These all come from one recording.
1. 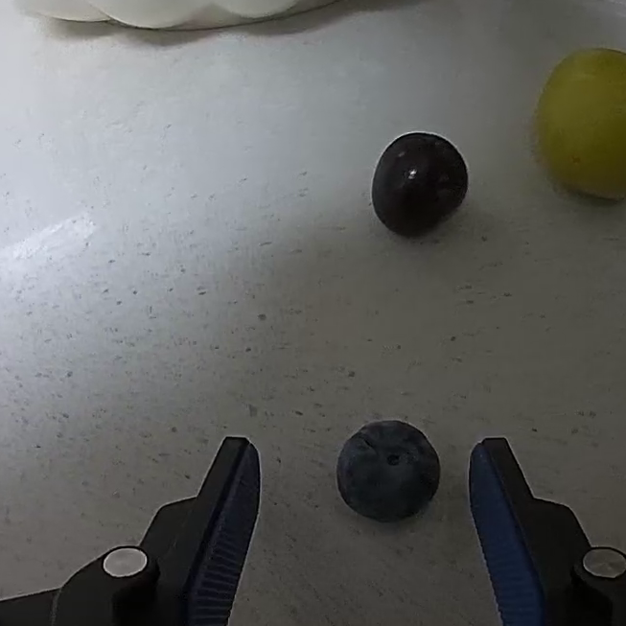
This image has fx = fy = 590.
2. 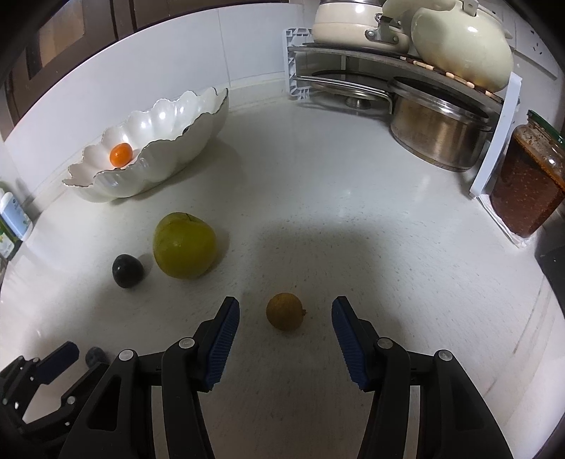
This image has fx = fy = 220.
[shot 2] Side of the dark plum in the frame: left.
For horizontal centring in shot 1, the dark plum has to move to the left.
